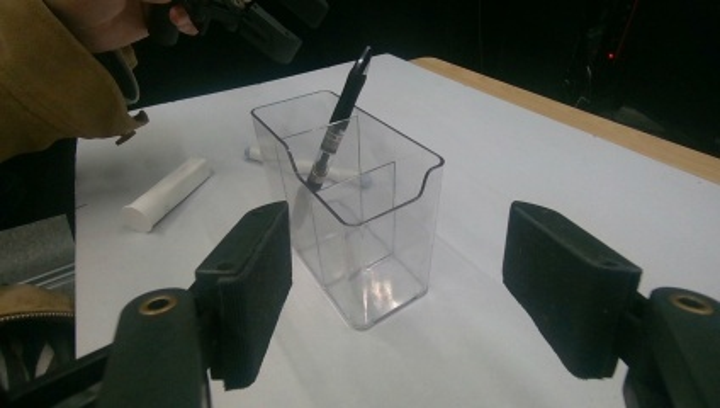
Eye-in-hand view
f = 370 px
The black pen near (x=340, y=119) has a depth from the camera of 25.0 centimeters.
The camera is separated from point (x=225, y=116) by 48.3 centimeters.
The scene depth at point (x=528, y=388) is 19.6 centimeters.
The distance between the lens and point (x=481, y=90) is 57.7 centimeters.
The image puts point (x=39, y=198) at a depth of 120.7 centimeters.
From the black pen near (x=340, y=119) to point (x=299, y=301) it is 12.5 centimeters.
